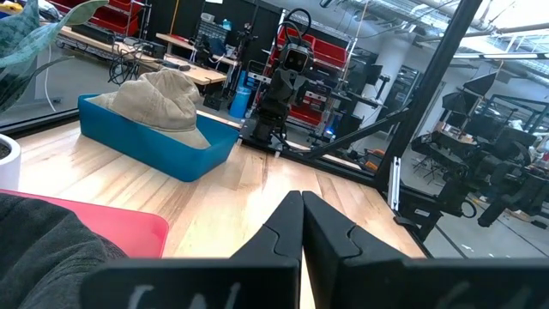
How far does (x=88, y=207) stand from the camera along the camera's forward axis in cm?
24.3

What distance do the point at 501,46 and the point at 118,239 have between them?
19.726 feet

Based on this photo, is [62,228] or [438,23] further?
[438,23]

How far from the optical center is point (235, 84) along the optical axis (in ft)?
15.209

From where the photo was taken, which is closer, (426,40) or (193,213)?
(193,213)

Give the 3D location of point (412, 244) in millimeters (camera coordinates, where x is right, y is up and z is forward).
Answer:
(276, -177, 561)

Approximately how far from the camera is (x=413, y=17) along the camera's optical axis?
14.910 feet

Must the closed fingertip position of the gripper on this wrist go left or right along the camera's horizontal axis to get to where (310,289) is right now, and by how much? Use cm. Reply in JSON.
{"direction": "right", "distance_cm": 3.2}

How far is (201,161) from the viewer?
47.1 centimetres

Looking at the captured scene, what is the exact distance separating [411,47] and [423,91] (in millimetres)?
4676

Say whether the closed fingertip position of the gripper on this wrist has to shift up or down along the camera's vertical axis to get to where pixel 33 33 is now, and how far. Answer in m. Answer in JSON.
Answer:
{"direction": "up", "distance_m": 0.125}

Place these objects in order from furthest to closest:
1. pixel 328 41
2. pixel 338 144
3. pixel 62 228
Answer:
pixel 328 41
pixel 338 144
pixel 62 228

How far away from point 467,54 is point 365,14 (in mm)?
1956

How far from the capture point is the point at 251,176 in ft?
1.943

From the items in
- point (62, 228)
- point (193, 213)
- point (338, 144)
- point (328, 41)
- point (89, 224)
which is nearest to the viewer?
point (62, 228)

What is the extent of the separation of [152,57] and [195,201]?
76.75 inches

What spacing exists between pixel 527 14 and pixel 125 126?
221.95 inches

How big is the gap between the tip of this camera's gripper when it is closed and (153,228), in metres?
0.196

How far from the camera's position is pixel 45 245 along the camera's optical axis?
142 millimetres

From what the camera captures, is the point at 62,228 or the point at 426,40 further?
the point at 426,40

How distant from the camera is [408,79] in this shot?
183.53 inches

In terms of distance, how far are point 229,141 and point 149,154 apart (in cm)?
15.5

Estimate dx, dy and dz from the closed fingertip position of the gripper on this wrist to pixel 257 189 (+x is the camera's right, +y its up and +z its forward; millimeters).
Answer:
(-47, -44, 437)

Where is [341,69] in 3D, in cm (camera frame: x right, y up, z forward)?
(110.1, 148.7, 468.0)

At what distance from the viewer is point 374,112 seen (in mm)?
4300

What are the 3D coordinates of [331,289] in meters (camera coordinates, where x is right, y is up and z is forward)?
(0.013, -0.032, 0.067)

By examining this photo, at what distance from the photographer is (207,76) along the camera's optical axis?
7.048 ft
